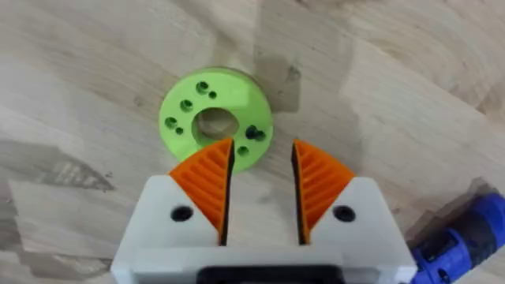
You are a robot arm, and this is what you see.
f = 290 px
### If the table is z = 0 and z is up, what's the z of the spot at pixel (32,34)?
0.0in

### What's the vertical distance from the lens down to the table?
8.7in

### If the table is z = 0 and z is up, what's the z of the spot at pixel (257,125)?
0.7in

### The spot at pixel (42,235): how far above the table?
0.0in

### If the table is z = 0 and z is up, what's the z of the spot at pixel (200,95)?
0.8in

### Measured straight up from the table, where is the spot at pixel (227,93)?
0.7in

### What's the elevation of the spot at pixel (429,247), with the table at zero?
0.8in

